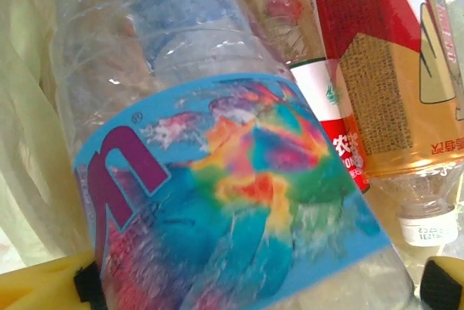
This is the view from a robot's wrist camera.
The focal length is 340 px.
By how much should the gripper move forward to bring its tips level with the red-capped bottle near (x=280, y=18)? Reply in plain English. 0.164 meters more.
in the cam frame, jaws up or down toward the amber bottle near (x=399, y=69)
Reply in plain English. Looks like up.
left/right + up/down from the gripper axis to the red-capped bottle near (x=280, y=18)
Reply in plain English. It's 0.007 meters to the right and 0.052 meters up in the gripper's frame.
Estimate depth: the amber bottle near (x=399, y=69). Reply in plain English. 0.169 meters or so.
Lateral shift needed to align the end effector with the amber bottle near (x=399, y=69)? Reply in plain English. About 0.066 meters to the right.
